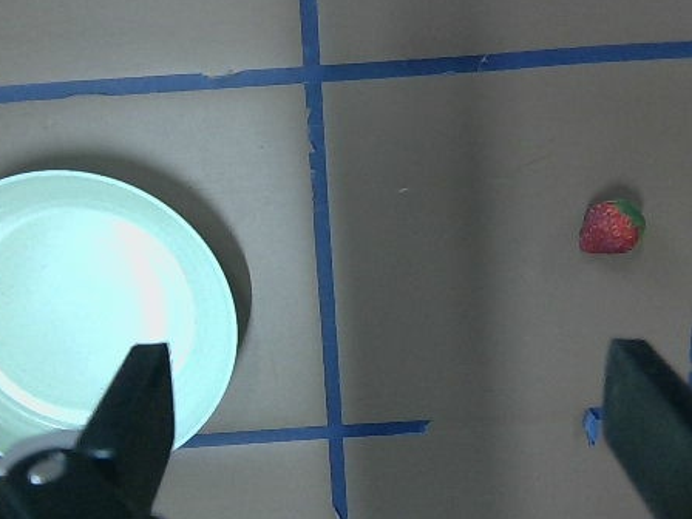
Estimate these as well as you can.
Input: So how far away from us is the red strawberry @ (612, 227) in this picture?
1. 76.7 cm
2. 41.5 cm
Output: 2
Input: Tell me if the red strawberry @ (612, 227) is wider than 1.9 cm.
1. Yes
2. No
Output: 1
